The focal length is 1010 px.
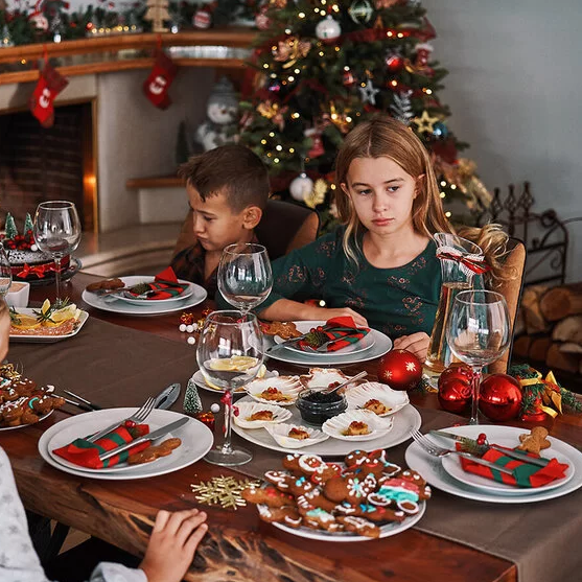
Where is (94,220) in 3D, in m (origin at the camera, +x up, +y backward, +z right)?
(0.36, -5.16, -1.00)

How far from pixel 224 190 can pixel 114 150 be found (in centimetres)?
267

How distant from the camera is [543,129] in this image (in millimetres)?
4337

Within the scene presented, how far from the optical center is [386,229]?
2.26m

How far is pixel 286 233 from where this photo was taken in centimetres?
277

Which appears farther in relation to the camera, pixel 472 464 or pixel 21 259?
pixel 21 259

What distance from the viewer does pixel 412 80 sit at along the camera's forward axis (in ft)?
13.2

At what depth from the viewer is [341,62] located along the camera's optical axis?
12.6 feet

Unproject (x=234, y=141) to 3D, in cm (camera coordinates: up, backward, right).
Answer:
(73, -493, -27)

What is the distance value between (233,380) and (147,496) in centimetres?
20

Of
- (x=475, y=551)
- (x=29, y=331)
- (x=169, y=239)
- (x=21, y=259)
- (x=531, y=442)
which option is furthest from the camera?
(x=169, y=239)

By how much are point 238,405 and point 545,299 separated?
8.34 ft

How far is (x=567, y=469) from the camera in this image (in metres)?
1.40

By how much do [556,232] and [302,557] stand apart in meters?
3.37

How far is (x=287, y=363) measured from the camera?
6.22 ft

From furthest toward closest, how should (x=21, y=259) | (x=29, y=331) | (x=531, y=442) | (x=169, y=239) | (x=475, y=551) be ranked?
(x=169, y=239) > (x=21, y=259) > (x=29, y=331) > (x=531, y=442) > (x=475, y=551)

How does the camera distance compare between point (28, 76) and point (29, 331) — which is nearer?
point (29, 331)

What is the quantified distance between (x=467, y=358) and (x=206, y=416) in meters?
0.42

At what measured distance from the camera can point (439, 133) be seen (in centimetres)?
398

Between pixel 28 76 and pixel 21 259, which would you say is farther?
pixel 28 76

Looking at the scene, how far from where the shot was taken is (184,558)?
1279 millimetres

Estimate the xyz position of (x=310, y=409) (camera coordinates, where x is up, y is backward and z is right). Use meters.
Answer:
(-0.18, -1.57, 0.03)

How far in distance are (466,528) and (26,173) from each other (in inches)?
166
